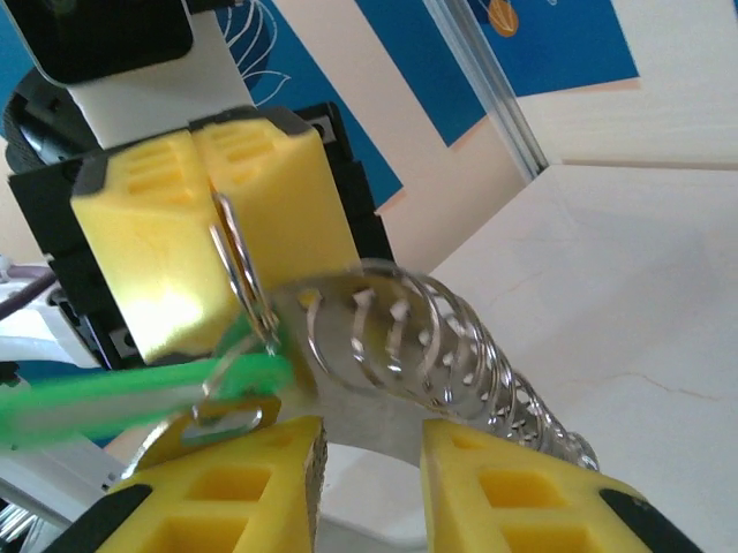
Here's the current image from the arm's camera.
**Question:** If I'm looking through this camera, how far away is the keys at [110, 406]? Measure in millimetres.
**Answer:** Depth: 64 millimetres.

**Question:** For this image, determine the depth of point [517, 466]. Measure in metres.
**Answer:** Roughly 0.071 metres from the viewpoint.

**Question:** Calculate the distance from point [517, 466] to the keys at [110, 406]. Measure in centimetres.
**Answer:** They're about 6.2 centimetres apart.

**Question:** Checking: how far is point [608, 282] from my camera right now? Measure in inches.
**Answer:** About 20.6 inches from the camera.

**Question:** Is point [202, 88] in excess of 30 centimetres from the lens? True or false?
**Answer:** false

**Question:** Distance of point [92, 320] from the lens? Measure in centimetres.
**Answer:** It's roughly 14.0 centimetres from the lens.

